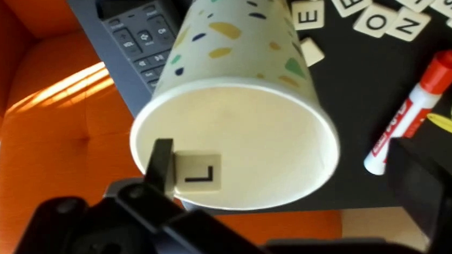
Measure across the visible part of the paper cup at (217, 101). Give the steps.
True span ≈ 10.0 cm
Edge pixels: (185, 17), (259, 208)
Span in the image = √((259 − 185)² + (208 − 17)²) = 205 px
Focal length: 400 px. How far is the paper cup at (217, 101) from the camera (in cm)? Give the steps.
Distance = focal length × true span / span in the image = 400 × 10.0 / 205 = 19.5 cm
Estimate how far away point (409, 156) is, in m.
0.141
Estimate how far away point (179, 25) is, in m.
0.239
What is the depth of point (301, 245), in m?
0.095
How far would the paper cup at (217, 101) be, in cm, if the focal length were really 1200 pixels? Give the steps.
Distance = focal length × true span / span in the image = 1200 × 10.0 / 205 = 58.5 cm
